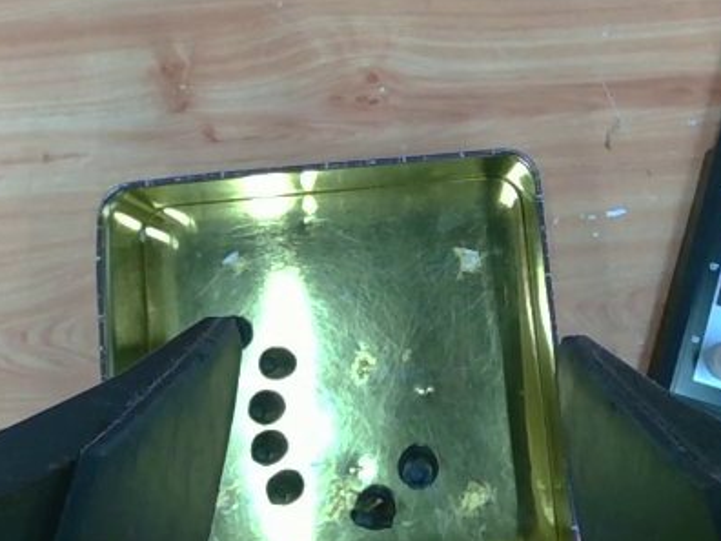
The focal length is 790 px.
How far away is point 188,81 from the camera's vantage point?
1.194ft

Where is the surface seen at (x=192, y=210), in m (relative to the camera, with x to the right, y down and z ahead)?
(-0.074, -0.027, 0.351)

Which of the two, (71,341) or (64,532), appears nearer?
(64,532)

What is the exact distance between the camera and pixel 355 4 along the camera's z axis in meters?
0.36

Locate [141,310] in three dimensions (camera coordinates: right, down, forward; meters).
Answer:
(-0.094, 0.017, 0.342)

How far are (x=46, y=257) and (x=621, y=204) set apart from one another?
259mm

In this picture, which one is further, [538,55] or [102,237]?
[538,55]

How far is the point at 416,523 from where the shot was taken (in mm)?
333

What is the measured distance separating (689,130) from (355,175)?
154 mm

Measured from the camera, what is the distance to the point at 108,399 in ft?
0.34

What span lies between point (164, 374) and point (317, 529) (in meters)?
0.24

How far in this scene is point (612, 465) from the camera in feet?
0.35

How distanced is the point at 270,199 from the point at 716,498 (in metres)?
0.29

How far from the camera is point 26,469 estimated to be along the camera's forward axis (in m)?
0.08

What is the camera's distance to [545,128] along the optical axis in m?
0.35

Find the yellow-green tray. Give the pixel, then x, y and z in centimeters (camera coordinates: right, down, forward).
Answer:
(323,170), at (-1.4, -3.9, 30.4)

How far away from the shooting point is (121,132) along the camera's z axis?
1.194ft

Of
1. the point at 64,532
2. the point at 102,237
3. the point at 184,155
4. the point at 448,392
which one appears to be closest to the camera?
the point at 64,532
